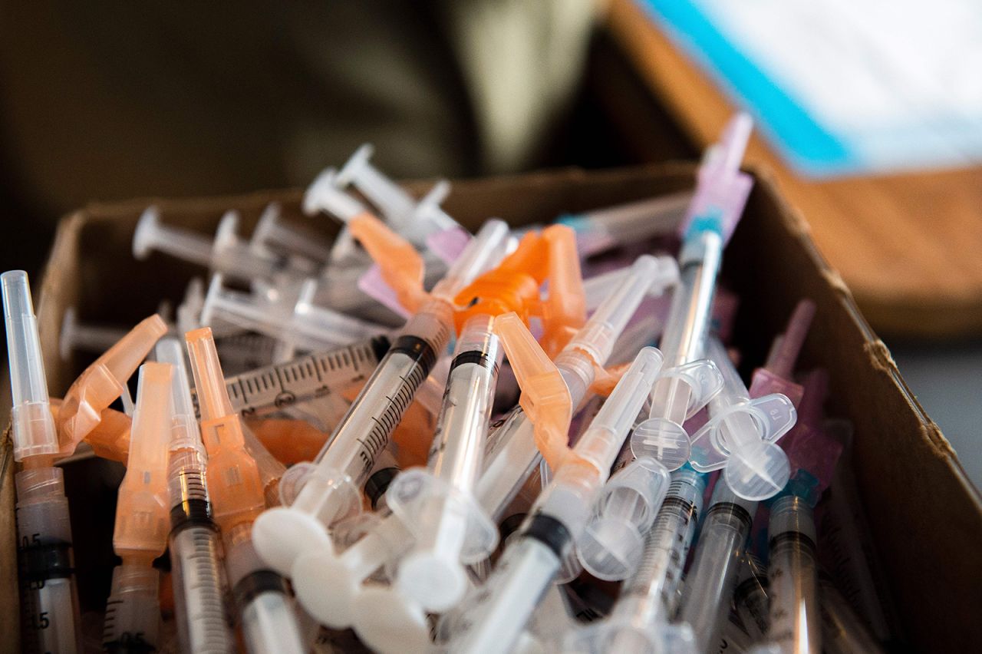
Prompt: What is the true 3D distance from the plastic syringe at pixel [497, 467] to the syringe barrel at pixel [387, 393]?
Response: 3.4 centimeters

